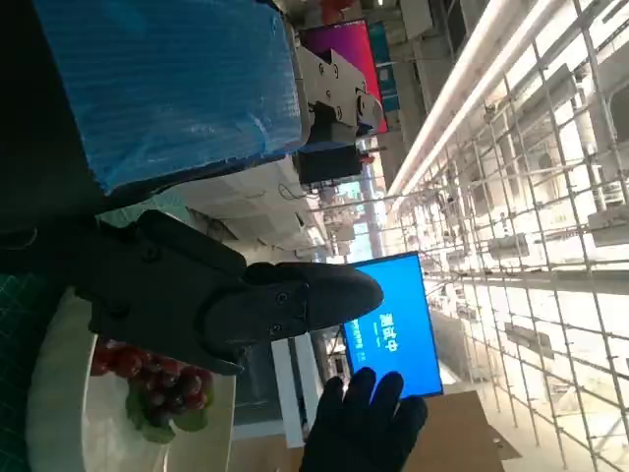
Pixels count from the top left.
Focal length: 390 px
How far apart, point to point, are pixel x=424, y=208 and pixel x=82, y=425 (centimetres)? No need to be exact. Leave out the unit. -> 521
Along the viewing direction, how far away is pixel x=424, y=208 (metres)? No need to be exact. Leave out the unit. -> 5.13
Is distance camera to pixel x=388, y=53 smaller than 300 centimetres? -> nope
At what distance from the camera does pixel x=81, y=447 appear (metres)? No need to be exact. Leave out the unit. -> 0.18
